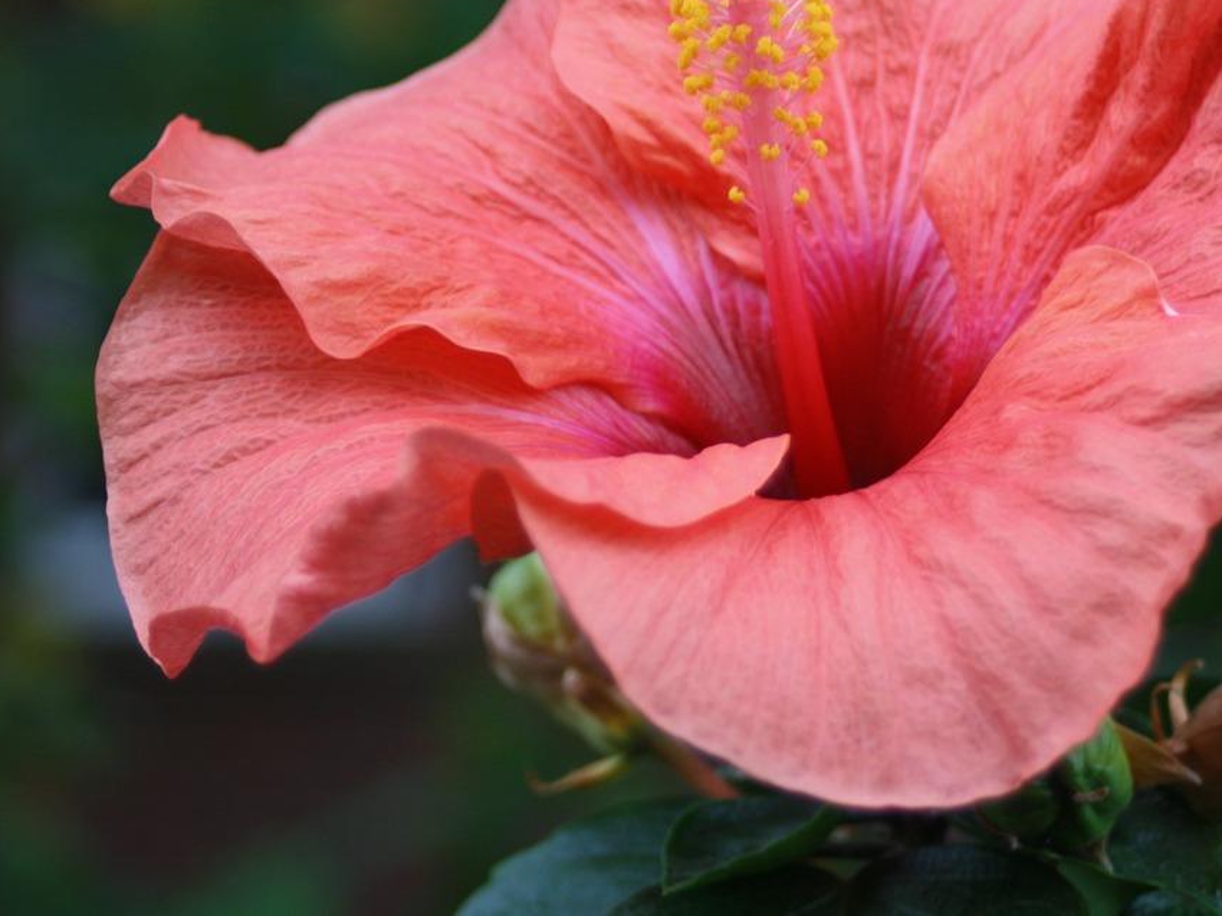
Of the two, the salmon pink petal at (943, 562) and the pink filament, the one nearest the camera is the salmon pink petal.
From where the picture was taken, the point at (664, 330) is about 296 millimeters away.
The depth of the point at (775, 711) is 221 millimeters.
